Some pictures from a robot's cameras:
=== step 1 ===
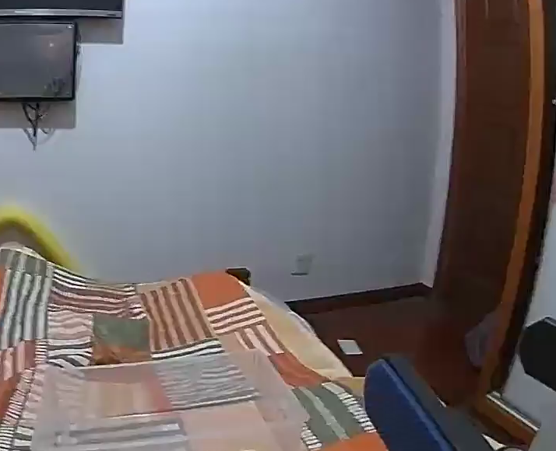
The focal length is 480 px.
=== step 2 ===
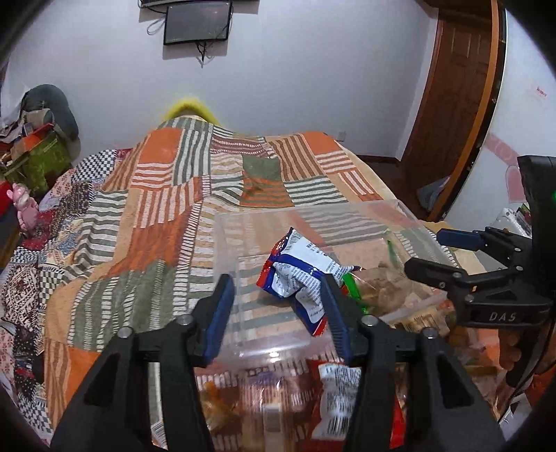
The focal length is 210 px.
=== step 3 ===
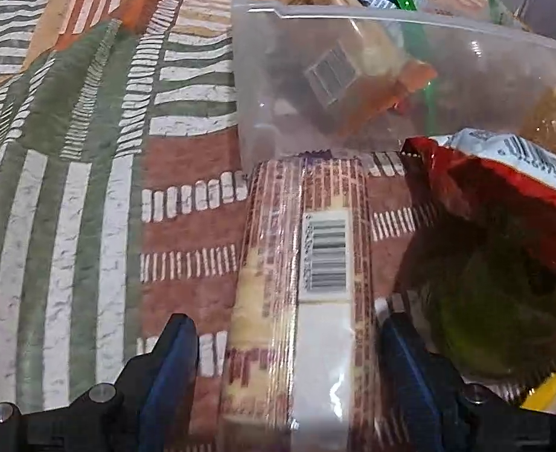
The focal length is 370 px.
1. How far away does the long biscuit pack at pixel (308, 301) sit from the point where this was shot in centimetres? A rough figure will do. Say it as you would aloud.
eleven centimetres
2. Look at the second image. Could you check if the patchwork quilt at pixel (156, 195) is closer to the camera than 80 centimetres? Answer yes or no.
yes
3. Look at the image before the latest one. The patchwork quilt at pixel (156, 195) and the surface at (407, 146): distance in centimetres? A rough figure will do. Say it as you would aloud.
two hundred thirty-three centimetres
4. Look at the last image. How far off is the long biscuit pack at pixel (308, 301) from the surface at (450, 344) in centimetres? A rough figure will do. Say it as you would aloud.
five centimetres
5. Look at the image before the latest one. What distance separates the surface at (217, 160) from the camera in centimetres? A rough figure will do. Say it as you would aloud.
fifty-one centimetres
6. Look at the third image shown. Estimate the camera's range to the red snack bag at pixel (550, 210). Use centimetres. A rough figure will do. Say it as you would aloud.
six centimetres
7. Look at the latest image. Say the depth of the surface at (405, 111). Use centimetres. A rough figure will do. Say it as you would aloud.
fifteen centimetres
